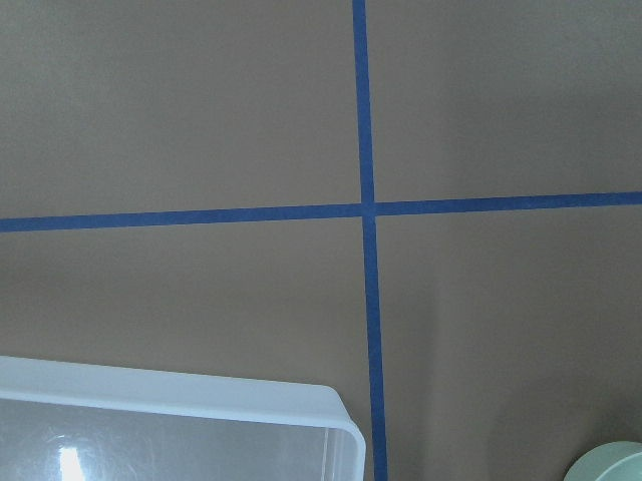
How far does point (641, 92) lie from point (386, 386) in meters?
0.294

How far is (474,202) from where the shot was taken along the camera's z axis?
349 millimetres

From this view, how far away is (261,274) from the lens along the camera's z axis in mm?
347

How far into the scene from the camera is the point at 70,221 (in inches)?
13.72

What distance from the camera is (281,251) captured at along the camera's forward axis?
348 millimetres

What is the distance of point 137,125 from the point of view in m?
0.351

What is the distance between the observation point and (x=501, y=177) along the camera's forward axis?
1.147ft

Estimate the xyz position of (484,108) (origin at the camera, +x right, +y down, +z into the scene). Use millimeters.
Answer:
(122, -101, 351)

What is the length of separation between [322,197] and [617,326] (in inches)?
9.44

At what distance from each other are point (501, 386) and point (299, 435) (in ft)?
0.502

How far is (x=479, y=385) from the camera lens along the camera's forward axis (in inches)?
13.58

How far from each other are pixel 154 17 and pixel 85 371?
264 millimetres

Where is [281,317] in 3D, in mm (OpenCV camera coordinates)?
(-30, 55, 346)

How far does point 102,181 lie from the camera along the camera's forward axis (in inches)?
13.75

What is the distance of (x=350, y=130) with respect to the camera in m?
0.351

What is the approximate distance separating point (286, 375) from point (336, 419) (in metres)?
0.104

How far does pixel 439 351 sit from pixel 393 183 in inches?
5.08

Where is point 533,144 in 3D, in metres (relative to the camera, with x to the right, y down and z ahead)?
(0.159, -0.074, 0.350)
